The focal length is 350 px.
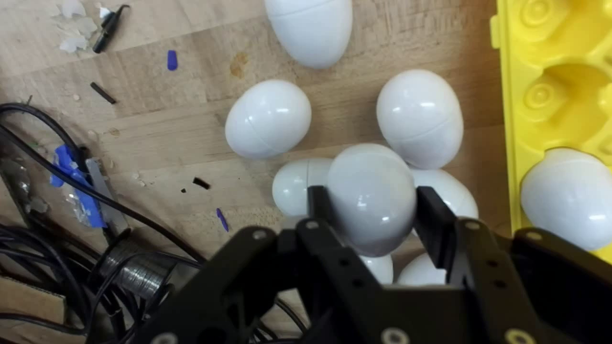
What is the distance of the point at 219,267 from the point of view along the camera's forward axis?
0.101m

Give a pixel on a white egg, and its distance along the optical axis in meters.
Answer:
(370, 206), 0.149 meters

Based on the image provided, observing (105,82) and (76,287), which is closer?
(105,82)

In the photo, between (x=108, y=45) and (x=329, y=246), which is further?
(x=108, y=45)

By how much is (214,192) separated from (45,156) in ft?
0.506

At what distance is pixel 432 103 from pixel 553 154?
2.93 inches

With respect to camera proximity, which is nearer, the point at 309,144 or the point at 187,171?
the point at 309,144

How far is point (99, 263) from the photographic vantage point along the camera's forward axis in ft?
0.969

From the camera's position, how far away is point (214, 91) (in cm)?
24.7

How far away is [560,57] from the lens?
0.177m

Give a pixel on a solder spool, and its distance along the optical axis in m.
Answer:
(136,273), 0.307 m

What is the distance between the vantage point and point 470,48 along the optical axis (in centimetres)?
20.4

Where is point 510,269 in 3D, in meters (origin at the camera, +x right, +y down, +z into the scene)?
(0.055, 0.026, 0.095)

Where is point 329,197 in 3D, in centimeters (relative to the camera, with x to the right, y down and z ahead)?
(1.0, 1.1, 16.0)

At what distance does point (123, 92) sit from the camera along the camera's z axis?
262 millimetres

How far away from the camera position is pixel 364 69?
22.1 cm

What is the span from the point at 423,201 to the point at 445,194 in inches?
2.36

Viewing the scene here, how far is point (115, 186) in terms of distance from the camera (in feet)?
1.012

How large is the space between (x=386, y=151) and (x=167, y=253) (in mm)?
213
